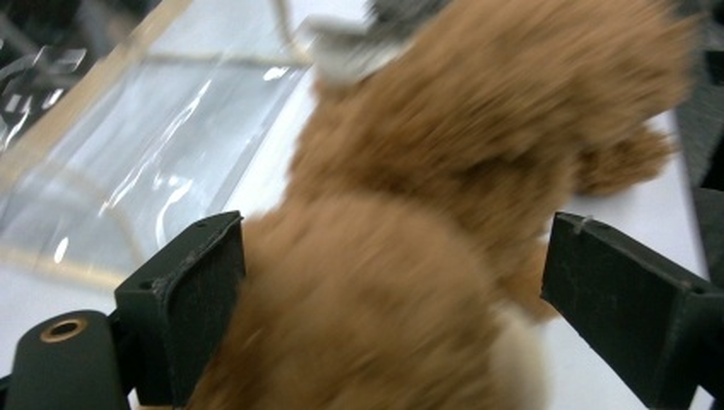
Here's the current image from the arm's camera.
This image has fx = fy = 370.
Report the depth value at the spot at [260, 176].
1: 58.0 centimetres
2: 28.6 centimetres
2
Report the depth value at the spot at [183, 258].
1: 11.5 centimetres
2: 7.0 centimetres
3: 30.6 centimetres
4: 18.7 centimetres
2
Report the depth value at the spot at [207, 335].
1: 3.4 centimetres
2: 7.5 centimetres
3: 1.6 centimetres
2
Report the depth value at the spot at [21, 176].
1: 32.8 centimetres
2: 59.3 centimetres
1
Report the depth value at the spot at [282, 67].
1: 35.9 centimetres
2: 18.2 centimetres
1
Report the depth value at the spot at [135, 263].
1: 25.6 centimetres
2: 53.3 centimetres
1
